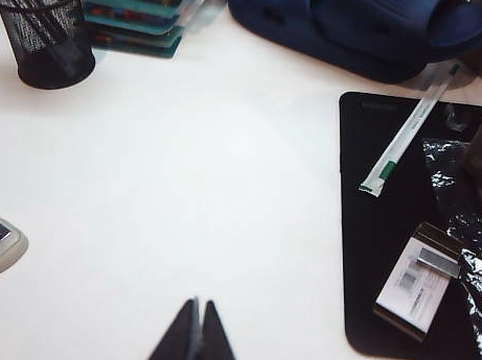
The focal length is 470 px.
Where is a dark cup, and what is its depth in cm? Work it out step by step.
Pixel: (51, 48)
Opposite edges: (10, 40), (82, 16)
Size in the image = √((82 − 10)² + (40 − 16)²) = 76 px
True size ≈ 7.7 cm
Distance from the camera = focal length × true size ÷ size in the image = 470 × 7.7 ÷ 76 = 47.6 cm
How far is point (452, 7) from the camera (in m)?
0.538
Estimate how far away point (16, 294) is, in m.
0.351
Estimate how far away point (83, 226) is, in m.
0.396
